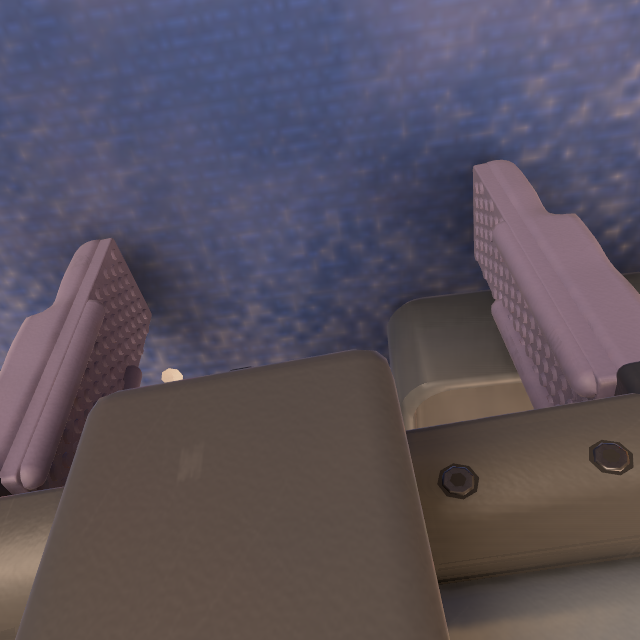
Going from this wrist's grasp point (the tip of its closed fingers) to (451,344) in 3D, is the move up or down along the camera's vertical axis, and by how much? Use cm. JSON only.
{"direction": "down", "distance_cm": 2.7}

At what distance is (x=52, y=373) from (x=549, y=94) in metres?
0.128

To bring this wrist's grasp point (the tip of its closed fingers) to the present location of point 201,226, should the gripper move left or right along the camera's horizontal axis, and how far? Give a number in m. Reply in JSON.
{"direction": "left", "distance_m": 0.027}

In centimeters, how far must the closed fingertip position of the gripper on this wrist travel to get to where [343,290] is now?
2.2

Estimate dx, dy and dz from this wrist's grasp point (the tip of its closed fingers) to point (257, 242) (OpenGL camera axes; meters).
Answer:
(-0.012, 0.001, -0.004)

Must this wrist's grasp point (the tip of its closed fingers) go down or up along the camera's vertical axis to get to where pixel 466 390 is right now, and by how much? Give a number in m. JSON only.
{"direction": "down", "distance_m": 0.044}

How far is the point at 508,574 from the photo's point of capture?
0.061 m

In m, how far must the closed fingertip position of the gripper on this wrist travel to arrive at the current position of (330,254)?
0.011

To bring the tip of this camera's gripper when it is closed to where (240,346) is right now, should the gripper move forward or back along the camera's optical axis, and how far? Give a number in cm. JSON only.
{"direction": "forward", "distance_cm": 2.6}

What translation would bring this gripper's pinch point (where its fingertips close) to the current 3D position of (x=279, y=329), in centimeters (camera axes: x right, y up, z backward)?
(-0.7, -2.3, -2.2)

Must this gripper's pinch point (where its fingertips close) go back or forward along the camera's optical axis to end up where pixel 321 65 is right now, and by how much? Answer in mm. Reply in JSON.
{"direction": "back", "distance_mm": 24}

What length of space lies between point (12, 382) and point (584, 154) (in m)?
0.143

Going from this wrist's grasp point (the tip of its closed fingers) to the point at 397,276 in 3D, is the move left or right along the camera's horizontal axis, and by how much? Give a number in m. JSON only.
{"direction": "right", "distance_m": 0.028}

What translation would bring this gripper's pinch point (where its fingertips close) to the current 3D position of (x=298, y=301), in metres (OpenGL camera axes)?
(-0.001, -0.015, -0.016)

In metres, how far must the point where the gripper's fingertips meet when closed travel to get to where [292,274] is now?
0.013

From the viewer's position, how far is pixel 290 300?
173 millimetres

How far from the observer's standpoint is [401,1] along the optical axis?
0.410 feet

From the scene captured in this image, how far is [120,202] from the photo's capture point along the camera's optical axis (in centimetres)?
15.3

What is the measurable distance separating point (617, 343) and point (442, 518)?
46 mm

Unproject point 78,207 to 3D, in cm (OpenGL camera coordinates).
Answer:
(-6.5, 3.0, -15.4)
